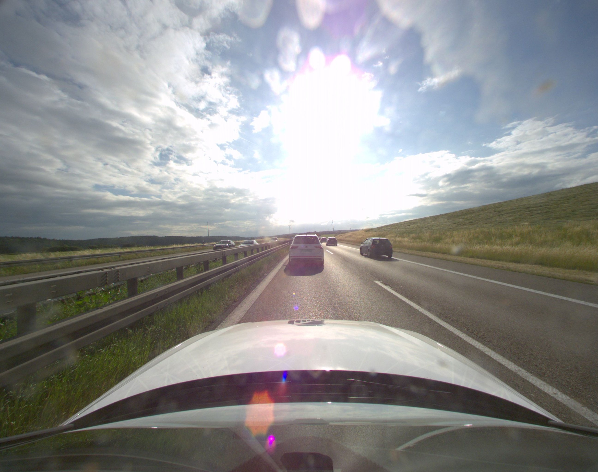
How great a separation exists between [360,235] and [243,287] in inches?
2894

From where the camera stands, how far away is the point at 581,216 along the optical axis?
29.1 metres

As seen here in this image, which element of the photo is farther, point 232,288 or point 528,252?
point 528,252

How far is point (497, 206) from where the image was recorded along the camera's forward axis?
7009 cm

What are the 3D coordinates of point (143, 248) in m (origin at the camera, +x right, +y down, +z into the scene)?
(-16.57, 1.38, 23.24)

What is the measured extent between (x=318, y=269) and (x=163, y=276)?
651cm

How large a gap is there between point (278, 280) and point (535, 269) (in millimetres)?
11701

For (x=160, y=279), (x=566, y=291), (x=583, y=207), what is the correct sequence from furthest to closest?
(x=583, y=207), (x=566, y=291), (x=160, y=279)

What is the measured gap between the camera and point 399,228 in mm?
79884

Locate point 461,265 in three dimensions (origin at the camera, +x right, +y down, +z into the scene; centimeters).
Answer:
(822, 158, 1165)

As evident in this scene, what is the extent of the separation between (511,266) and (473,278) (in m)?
4.41

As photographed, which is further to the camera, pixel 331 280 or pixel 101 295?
pixel 331 280

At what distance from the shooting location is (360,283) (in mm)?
7102

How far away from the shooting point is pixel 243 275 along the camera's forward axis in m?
7.25

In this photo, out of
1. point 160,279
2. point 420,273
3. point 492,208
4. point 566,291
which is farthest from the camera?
point 492,208

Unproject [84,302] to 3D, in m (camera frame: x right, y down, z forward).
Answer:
(-2.96, 0.90, 3.03)

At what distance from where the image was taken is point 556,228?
2337 cm

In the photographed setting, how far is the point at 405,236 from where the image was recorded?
148ft

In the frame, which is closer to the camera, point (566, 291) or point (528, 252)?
point (566, 291)

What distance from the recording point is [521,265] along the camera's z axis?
11589mm

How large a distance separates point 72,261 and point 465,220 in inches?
2660

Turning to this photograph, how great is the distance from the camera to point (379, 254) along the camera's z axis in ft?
49.8

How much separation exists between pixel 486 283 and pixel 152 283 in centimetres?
974
